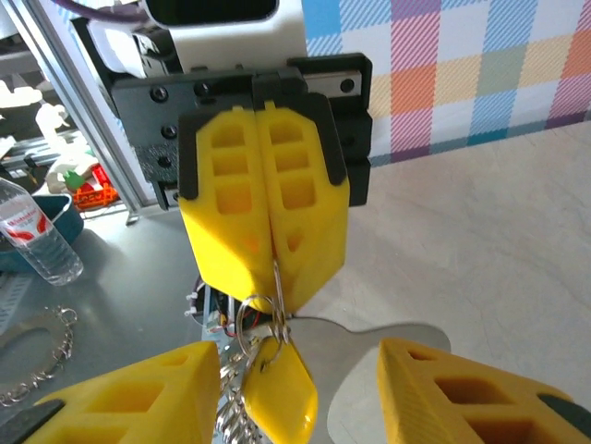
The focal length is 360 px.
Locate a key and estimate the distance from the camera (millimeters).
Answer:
[280,390], 98 millimeters

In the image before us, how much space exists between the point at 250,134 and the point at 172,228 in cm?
63.1

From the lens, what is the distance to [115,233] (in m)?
0.72

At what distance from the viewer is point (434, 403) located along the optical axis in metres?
0.06

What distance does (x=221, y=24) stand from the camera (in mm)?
126

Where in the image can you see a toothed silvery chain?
(226, 421)

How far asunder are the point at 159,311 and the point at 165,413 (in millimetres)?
536

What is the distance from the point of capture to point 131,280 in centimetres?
61.5

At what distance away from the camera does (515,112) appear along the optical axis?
766 millimetres

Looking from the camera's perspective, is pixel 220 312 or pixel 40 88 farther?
pixel 40 88

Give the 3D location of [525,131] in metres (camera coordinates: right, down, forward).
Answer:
(0.523, -0.204, 0.801)

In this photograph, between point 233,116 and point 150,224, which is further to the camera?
point 150,224

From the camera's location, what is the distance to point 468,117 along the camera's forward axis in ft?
2.49

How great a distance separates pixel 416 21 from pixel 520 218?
37.5 centimetres

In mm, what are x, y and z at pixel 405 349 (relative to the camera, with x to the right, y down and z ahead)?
(26, 29, 82)

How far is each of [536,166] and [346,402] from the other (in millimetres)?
549

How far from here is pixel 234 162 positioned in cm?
11.1

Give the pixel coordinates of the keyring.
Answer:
(251, 316)

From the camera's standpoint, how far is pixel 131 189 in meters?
0.75

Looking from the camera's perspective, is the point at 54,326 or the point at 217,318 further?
the point at 54,326
